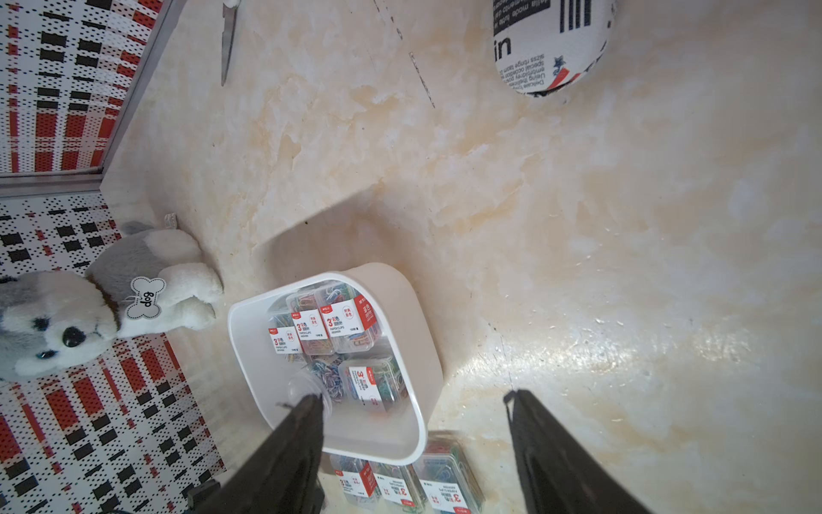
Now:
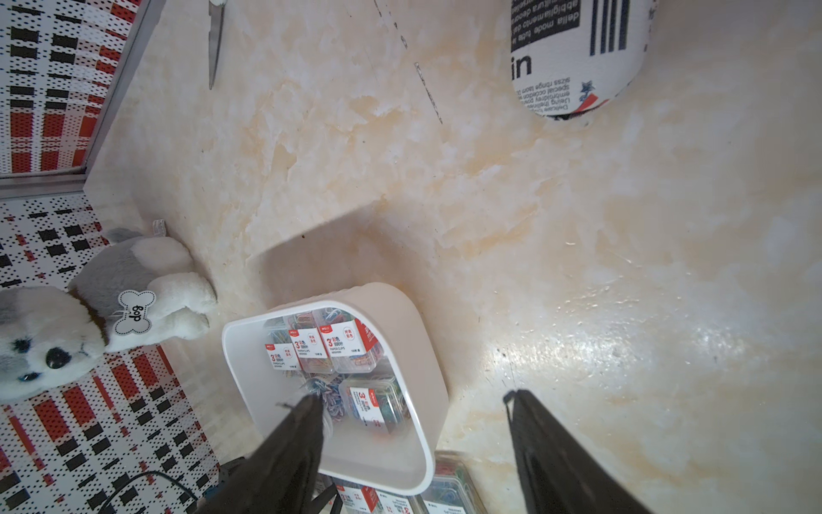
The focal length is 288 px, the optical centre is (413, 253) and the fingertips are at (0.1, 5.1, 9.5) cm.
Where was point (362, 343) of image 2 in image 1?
[360, 322]
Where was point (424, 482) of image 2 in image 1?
[416, 451]
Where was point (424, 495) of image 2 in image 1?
[419, 472]
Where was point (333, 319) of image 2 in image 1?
[333, 300]
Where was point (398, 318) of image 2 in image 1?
[396, 296]
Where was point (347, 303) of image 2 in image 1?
[348, 276]
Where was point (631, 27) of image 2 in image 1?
[594, 5]
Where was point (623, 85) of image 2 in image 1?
[591, 60]
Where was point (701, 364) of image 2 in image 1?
[677, 326]
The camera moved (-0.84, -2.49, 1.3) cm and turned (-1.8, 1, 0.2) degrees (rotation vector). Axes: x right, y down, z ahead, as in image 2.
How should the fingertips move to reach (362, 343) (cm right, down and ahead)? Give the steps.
Same point in image 1: (360, 322)
Lens distortion: small
Without the rotation = (360, 322) rotated by (1.8, -1, -0.2) degrees = (355, 313)
Disparity in y = 313 - 343 = -30 px
Pixels from centre = 313 - 253 = 60 px
Depth = (focal length * move down - pixels from centre * move ahead) / disparity = (288 * (-2.49) - 60 * 1.3) / (-30) = (-717.12 - 78) / (-30) = -795.12 / (-30) = 26.5 cm
Right of the camera ≈ -4.7 cm
Down from the camera ≈ 7.7 cm
Offset = (right, down, depth) - fingertips = (-4.7, 7.7, 26.5) - (0.1, 5.1, 9.5) = (-4.8, 2.6, 17.0) cm
Between the fingers? no
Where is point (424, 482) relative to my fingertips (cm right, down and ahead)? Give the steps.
Same point in image 1: (416, 451)
Lens distortion: small
Without the rotation = (416, 451) rotated by (1.8, -1, -0.2) degrees = (412, 438)
Disparity in y = 438 - 482 = -44 px
Pixels from centre = 438 - 253 = 185 px
Depth = (focal length * move down - pixels from centre * move ahead) / disparity = (288 * (-2.49) - 185 * 1.3) / (-44) = (-717.12 - 240.5) / (-44) = -957.62 / (-44) = 21.8 cm
Right of the camera ≈ 0.8 cm
Down from the camera ≈ 16.2 cm
Offset = (right, down, depth) - fingertips = (0.8, 16.2, 21.8) - (0.1, 5.1, 9.5) = (0.7, 11.1, 12.3) cm
Between the fingers? no
